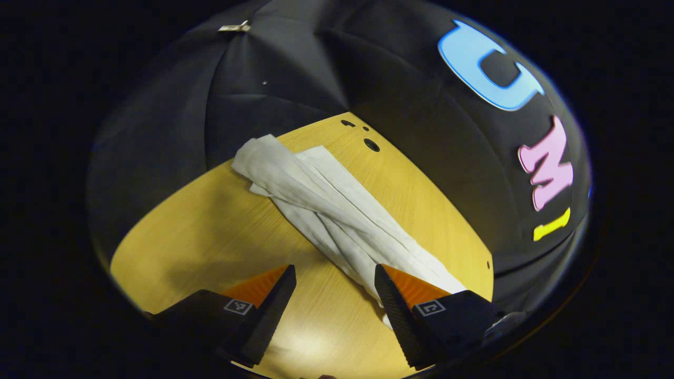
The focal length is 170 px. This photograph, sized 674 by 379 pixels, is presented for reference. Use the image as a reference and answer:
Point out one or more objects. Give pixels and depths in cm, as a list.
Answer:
- yellow wood-grain tabletop (210, 237): 12.8 cm

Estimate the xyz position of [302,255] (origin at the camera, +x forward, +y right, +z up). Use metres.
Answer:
(0.172, -0.037, -0.079)

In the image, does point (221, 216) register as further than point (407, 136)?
No

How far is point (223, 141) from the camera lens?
1.453 ft

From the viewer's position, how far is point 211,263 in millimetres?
113

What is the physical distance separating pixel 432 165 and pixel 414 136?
0.452 feet

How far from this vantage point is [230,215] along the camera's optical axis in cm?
15.4

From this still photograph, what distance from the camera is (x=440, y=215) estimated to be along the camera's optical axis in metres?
0.453

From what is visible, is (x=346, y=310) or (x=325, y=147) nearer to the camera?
(x=346, y=310)

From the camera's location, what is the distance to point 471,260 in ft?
1.366

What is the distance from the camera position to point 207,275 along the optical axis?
0.103 m

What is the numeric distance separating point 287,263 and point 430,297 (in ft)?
0.457

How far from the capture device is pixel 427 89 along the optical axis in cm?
35.5

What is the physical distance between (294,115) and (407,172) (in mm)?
443

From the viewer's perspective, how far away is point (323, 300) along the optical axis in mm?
147

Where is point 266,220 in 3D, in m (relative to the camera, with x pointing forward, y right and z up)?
(0.175, -0.078, -0.036)

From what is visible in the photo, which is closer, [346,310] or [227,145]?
[346,310]

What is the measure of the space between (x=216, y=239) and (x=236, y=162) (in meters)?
0.105
